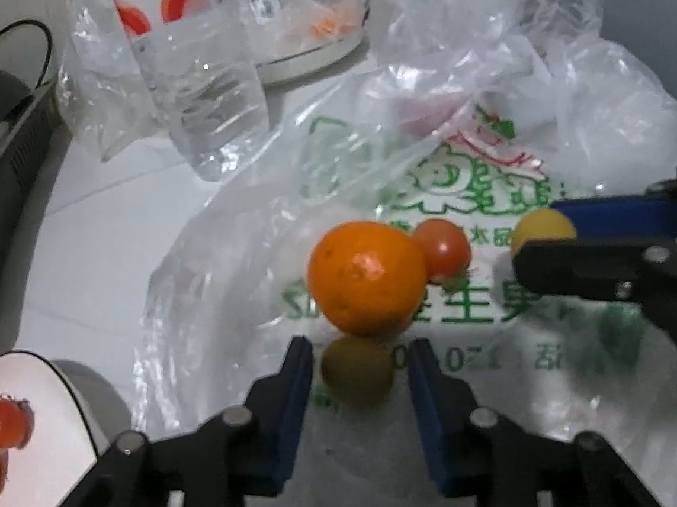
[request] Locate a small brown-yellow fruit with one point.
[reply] column 358, row 371
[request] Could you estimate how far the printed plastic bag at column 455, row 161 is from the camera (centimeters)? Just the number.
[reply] 19.5
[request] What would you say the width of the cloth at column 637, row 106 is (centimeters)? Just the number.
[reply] not in the image
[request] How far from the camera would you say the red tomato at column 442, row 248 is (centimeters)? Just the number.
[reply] 13.9
